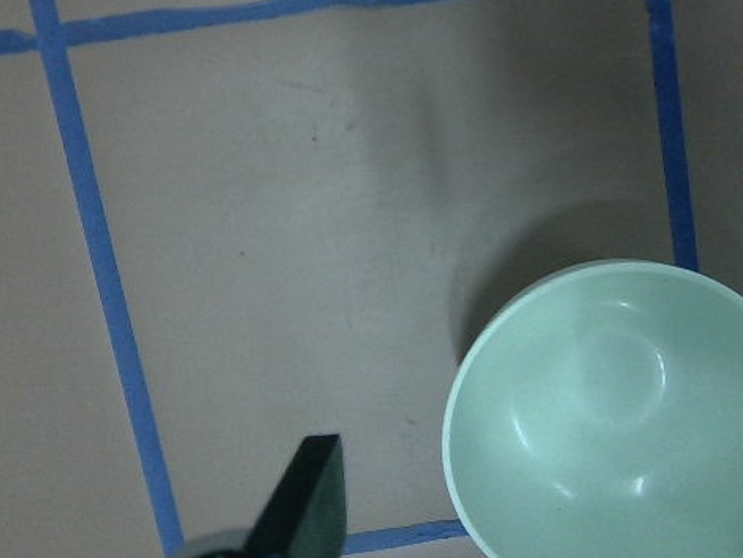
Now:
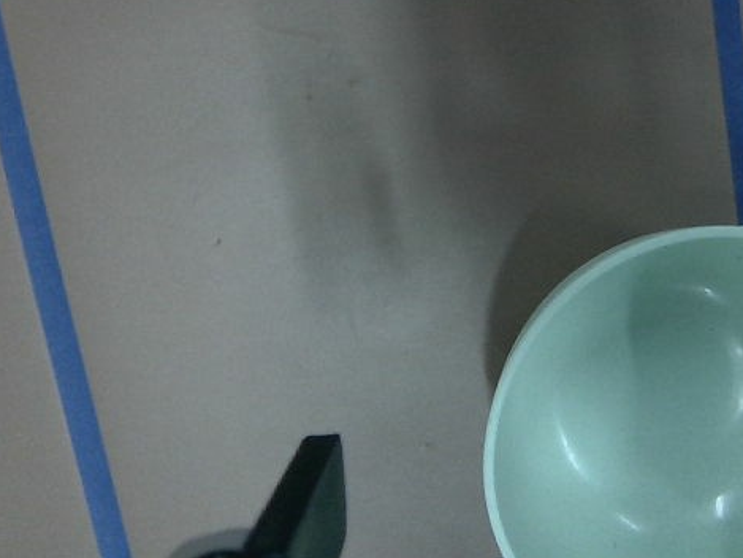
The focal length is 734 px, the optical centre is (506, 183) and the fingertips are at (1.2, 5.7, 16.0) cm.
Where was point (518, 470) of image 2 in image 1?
[474, 448]
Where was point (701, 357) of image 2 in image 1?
[627, 364]
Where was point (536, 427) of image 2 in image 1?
[491, 413]
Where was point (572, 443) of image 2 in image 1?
[523, 426]
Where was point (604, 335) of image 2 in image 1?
[549, 341]
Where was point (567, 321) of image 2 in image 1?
[514, 330]
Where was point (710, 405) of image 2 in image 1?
[635, 402]
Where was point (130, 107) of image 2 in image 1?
[172, 144]
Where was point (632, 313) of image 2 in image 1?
[573, 324]
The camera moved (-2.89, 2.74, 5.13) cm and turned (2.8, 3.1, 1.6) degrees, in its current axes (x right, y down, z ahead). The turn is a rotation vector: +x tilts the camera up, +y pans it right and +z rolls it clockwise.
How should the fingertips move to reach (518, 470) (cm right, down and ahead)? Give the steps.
Same point in image 1: (474, 448)
Lens distortion: small
Without the rotation = (474, 448) rotated by (-2.8, -3.1, -1.6) degrees = (441, 492)
Parallax in x = 441 - 518 = -77 px
Pixels from centre = 441 - 506 = -65 px
Depth = (focal length * move right - pixels from centre * move ahead) / parallax = (734 * (-2.89) - (-65) * 5.13) / (-77) = (-2121.26 - (-333.45)) / (-77) = -1787.81 / (-77) = 23.2 cm
Right of the camera = (x - centre x) * depth / focal length = (518 - 506) * 23.2 / 734 = 0.4 cm
Down from the camera = (y - centre y) * depth / focal length = (470 - 183) * 23.2 / 734 = 9.1 cm
From the fingertips = (right, down, depth) - fingertips = (0.4, 9.1, 23.2) - (1.2, 5.7, 16.0) = (-0.8, 3.4, 7.2) cm
Between the fingers? no
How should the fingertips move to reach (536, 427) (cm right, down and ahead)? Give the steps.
Same point in image 1: (491, 413)
Lens distortion: small
Without the rotation = (491, 413) rotated by (-2.8, -3.1, -1.6) degrees = (458, 455)
Parallax in x = 458 - 536 = -78 px
Pixels from centre = 458 - 506 = -48 px
Depth = (focal length * move right - pixels from centre * move ahead) / parallax = (734 * (-2.89) - (-48) * 5.13) / (-78) = (-2121.26 - (-246.24)) / (-78) = -1875.02 / (-78) = 24.0 cm
Right of the camera = (x - centre x) * depth / focal length = (536 - 506) * 24.0 / 734 = 1.0 cm
Down from the camera = (y - centre y) * depth / focal length = (427 - 183) * 24.0 / 734 = 8.0 cm
From the fingertips = (right, down, depth) - fingertips = (1.0, 8.0, 24.0) - (1.2, 5.7, 16.0) = (-0.2, 2.3, 8.0) cm
Between the fingers? no
